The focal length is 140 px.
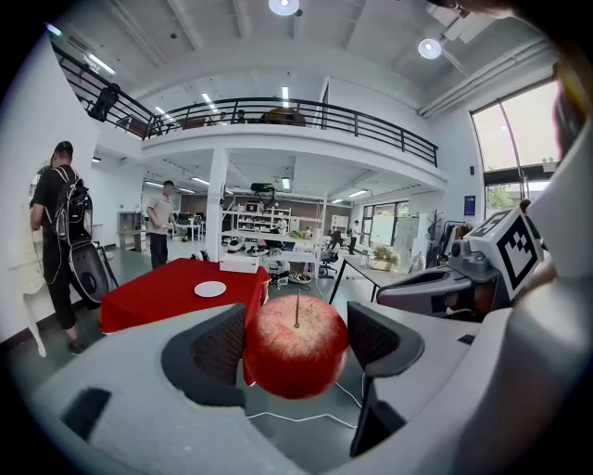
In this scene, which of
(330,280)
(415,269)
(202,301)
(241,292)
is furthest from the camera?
(330,280)

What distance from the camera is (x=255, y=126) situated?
6.930ft

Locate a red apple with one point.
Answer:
[295,346]

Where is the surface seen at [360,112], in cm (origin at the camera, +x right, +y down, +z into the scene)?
(146.0, -281.0, 241.3)

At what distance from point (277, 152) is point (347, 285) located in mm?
2878

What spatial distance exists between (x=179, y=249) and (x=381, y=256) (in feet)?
17.94

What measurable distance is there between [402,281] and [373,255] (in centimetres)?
133.4

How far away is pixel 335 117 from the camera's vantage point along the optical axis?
8.147ft

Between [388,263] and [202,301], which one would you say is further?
[388,263]

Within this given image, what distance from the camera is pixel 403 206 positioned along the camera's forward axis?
455.5cm

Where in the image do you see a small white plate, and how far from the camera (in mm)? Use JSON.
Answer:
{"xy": [209, 288], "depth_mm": 616}

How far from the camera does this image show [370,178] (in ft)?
11.07

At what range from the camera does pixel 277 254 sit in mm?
2858

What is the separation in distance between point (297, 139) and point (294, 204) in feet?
13.28

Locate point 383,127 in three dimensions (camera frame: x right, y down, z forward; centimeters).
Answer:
(205.8, -258.4, 252.9)

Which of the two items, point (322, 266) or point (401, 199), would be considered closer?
point (322, 266)

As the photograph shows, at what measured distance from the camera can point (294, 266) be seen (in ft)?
10.14

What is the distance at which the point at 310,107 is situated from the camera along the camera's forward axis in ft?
8.30

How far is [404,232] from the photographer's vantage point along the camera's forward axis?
12.212 feet
